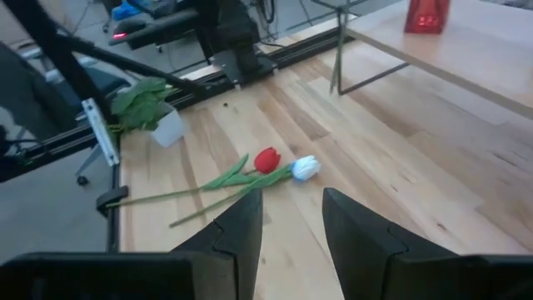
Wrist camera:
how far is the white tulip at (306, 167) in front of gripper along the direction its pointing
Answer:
approx. 0.29 meters
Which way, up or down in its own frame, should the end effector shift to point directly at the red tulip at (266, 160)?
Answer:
down
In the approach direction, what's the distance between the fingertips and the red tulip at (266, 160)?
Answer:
approx. 0.33 meters
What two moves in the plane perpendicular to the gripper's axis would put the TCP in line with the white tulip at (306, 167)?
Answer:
right: 0.05 meters; down: 0.12 meters
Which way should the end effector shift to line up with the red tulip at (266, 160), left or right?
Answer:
left
